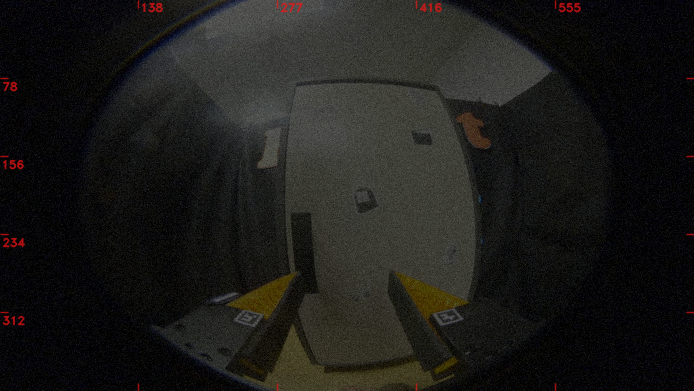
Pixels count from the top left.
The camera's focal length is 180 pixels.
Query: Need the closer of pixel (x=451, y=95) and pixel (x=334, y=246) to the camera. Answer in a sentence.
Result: Between pixel (x=451, y=95) and pixel (x=334, y=246), the one more in the foreground is pixel (x=334, y=246).
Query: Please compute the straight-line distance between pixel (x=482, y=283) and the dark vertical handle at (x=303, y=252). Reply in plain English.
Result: Straight-line distance, pixel (x=482, y=283) to the dark vertical handle at (x=303, y=252): 35.6 in.
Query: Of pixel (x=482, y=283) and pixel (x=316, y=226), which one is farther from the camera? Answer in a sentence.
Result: Of pixel (x=316, y=226) and pixel (x=482, y=283), the one farther from the camera is pixel (x=482, y=283).
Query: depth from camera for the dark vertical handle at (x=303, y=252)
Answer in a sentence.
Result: From where the picture was taken, the dark vertical handle at (x=303, y=252) is about 9.1 in away.
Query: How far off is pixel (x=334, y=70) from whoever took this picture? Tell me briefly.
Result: In camera coordinates, pixel (x=334, y=70) has a depth of 51.0 in.
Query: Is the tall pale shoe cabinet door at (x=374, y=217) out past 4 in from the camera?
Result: Yes.
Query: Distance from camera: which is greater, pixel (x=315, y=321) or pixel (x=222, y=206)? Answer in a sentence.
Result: Out of pixel (x=315, y=321) and pixel (x=222, y=206), the one further from the camera is pixel (x=222, y=206).
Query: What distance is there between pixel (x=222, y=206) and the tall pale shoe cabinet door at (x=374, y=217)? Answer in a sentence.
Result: In the real scene, pixel (x=222, y=206) and the tall pale shoe cabinet door at (x=374, y=217) are separated by 31.4 in, point to point.
